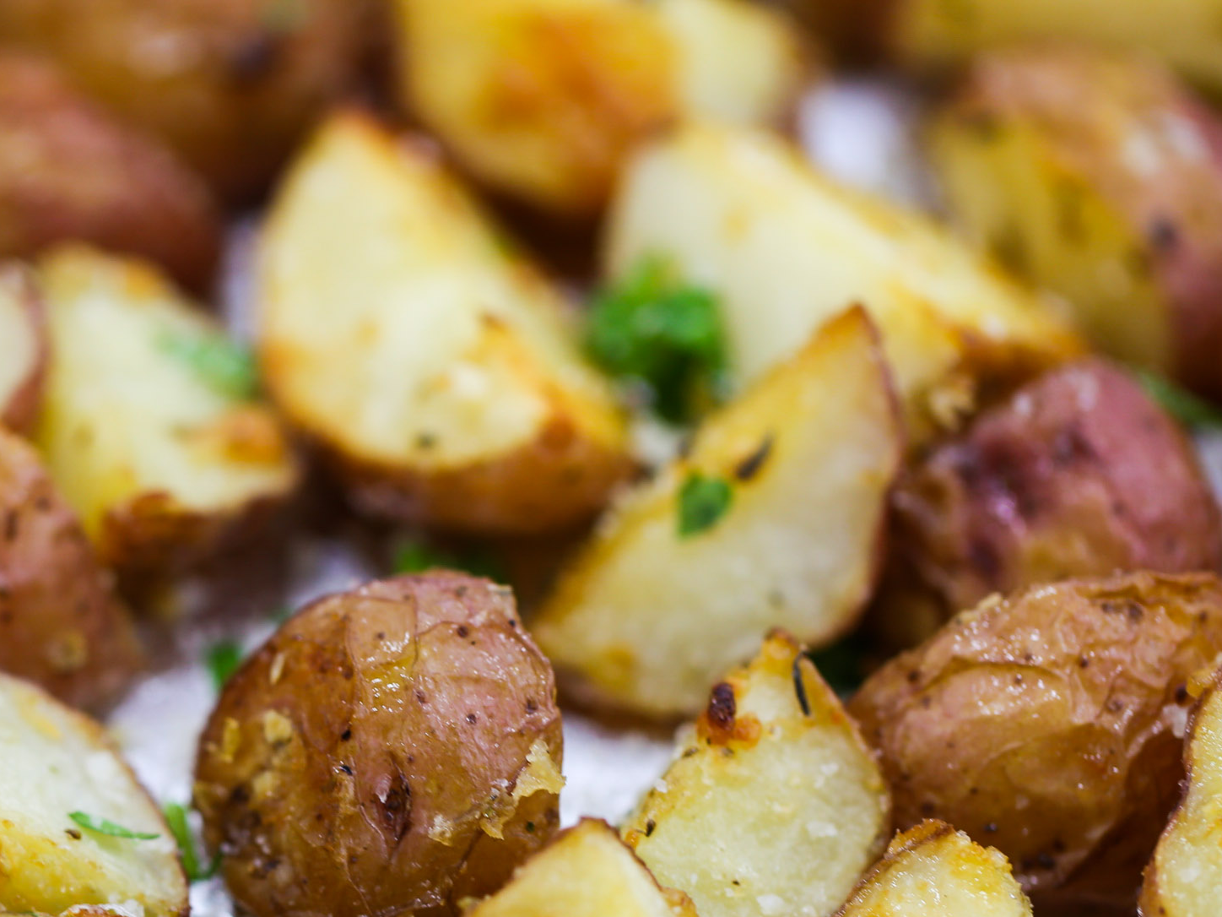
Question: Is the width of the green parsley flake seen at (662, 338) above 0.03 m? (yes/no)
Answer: No.

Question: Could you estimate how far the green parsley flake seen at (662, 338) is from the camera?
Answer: 0.34 m.

